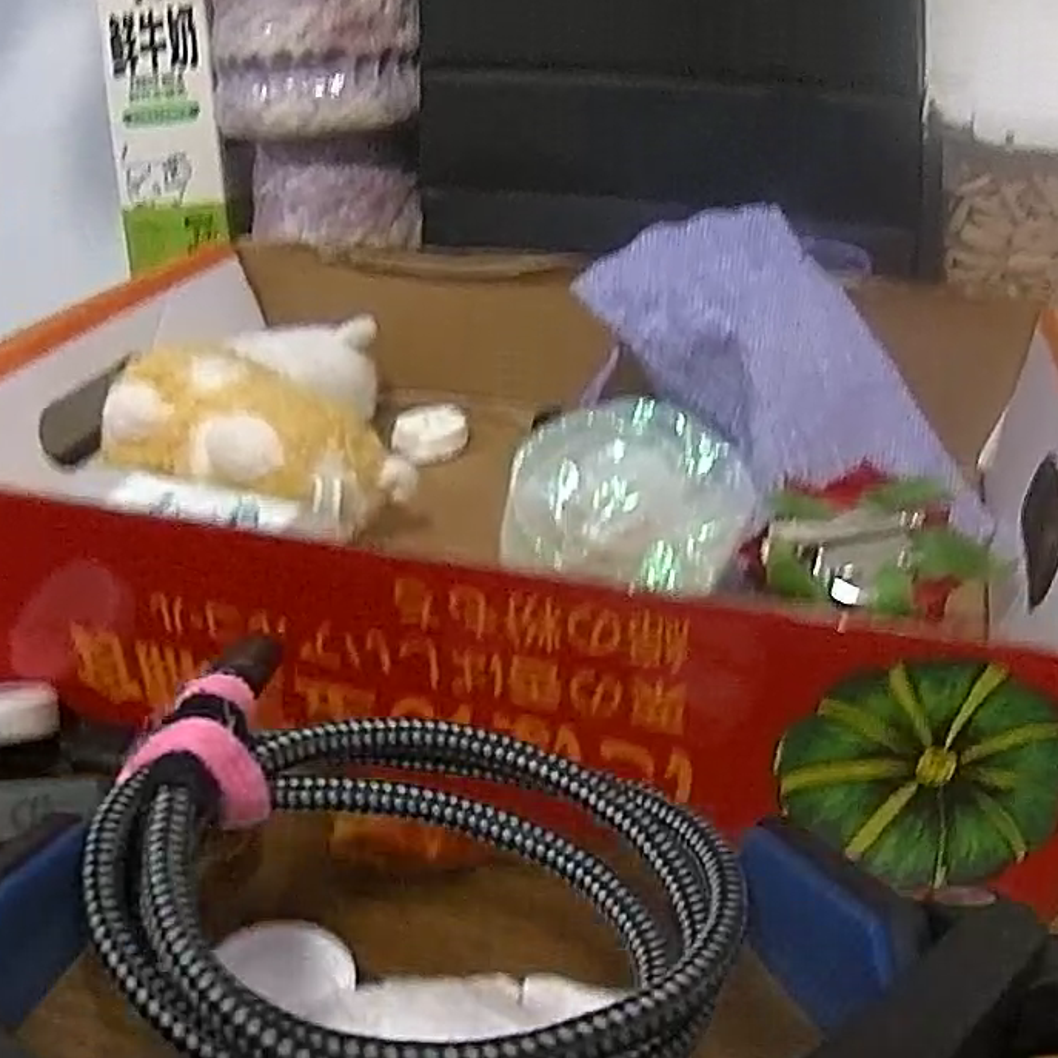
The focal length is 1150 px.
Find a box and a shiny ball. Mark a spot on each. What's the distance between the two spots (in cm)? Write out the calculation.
Box: pixel (576, 681), depth ~ 22.1 cm
Shiny ball: pixel (622, 488), depth ~ 27.8 cm
Offset in the image plane ~ 4.5 cm
Depth offset = 27.8 - 22.1 = 5.7 cm
Total distance = sqrt(offset in the image plane**2 + depth offset**2) = sqrt(4.5**2 + 5.7**2) = 7.3 cm
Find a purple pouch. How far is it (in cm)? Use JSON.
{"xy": [746, 342], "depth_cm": 33.4}
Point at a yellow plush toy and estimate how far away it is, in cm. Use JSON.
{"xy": [253, 411], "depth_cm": 34.2}
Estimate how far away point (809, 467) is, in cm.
32.2
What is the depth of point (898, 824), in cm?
20.8
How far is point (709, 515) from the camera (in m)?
0.279
